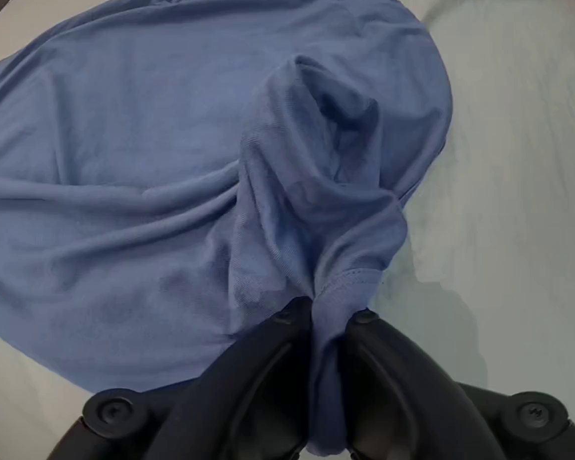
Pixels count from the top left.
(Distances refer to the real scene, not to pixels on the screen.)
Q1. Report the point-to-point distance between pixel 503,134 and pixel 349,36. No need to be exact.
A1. 122 millimetres

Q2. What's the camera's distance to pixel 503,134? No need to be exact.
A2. 134 millimetres

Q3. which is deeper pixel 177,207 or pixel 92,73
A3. pixel 92,73

